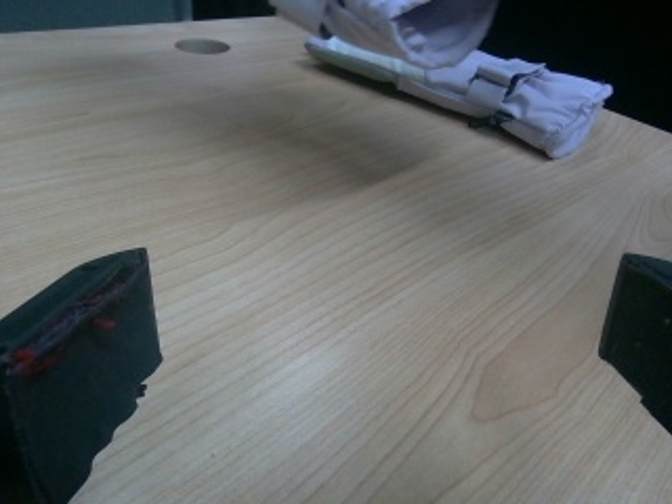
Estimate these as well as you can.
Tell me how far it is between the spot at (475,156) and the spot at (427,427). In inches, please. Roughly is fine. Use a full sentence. From the spot at (475,156) to the spot at (427,427) it is 8 in.
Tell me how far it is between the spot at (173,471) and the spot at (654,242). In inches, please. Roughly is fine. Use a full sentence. From the spot at (173,471) to the spot at (654,242) it is 10 in.
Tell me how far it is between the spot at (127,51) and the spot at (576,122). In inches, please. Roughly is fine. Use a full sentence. From the spot at (127,51) to the spot at (576,122) it is 14 in.
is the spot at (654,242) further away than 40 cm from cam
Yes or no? No.
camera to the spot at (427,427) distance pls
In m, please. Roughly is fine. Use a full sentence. The spot at (427,427) sits 0.14 m from the camera.
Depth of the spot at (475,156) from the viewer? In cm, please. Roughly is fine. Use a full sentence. Seen from the camera, the spot at (475,156) lies at a depth of 31 cm.
